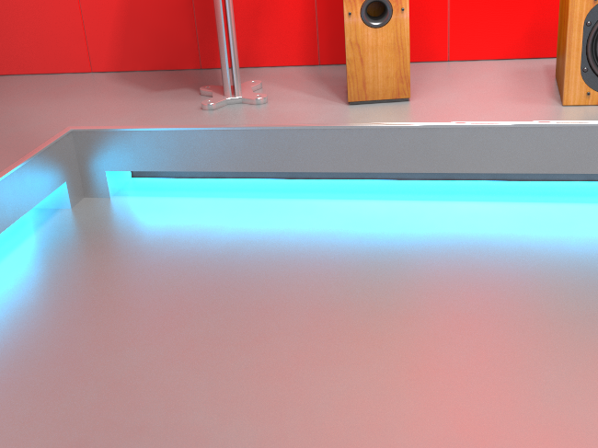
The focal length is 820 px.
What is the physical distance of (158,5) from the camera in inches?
130

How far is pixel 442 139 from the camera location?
2465 millimetres

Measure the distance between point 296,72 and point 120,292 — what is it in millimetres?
1379

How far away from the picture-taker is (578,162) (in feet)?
7.90

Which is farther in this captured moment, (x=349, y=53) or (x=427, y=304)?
(x=349, y=53)

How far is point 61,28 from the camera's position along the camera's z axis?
342 cm

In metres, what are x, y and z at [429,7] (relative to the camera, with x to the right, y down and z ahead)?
(0.48, -0.81, 3.08)

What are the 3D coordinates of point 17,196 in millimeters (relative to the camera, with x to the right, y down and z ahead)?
(-844, -83, 2406)

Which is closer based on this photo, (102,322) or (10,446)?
(10,446)

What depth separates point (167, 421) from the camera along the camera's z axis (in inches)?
64.4

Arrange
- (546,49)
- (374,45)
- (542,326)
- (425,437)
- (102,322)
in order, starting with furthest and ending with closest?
(546,49) > (374,45) > (102,322) > (542,326) > (425,437)

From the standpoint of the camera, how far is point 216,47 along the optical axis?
131 inches

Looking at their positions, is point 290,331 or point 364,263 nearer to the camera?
point 290,331

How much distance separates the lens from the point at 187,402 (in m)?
1.69

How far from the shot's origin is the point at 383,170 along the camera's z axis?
254 cm

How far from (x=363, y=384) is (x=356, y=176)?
1.18 m

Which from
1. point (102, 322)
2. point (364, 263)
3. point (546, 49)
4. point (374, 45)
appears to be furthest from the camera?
point (546, 49)

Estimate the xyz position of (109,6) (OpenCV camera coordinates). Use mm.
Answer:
(-783, -899, 3341)

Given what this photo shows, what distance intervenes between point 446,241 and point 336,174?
0.61 metres

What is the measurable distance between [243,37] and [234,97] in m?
0.54

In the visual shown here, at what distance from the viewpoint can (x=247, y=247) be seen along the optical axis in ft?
7.72

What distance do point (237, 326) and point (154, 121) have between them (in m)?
1.02

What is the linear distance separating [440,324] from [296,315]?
1.12 ft
